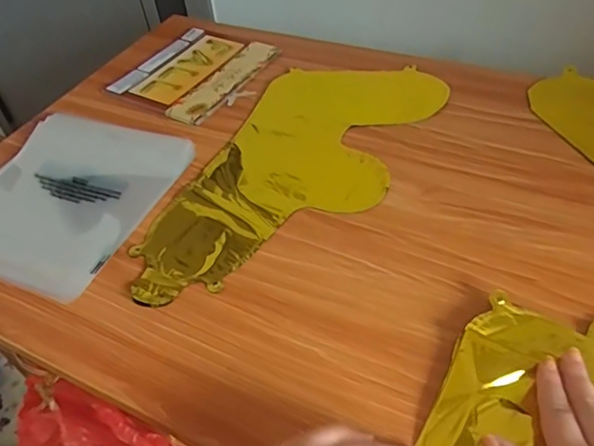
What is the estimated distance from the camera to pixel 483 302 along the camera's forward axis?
0.413 m

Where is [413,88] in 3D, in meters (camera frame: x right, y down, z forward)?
(0.144, -0.166, 0.634)

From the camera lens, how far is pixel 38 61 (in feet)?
5.152

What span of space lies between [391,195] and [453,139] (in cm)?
12.0

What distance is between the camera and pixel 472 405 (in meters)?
0.360

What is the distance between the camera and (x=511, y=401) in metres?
0.363

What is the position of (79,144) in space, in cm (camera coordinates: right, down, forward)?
(-24.1, -8.7, 56.9)

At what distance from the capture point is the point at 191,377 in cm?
38.9

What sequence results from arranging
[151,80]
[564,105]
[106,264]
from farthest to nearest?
[151,80] > [564,105] > [106,264]

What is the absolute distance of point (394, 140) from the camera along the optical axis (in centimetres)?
57.8

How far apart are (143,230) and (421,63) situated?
1.366ft

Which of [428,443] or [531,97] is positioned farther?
[531,97]

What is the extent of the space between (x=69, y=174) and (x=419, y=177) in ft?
1.233

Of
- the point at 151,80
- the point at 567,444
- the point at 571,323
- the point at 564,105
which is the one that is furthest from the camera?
the point at 151,80

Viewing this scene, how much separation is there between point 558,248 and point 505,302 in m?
0.090

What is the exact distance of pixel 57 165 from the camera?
0.565 meters

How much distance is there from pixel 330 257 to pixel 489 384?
0.557ft

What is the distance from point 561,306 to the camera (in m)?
0.412

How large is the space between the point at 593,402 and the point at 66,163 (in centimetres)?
53.5

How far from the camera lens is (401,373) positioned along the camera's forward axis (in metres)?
0.387

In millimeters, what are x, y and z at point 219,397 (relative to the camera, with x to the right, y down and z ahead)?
(-57, 129, 377)

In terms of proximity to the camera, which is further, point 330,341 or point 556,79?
point 556,79
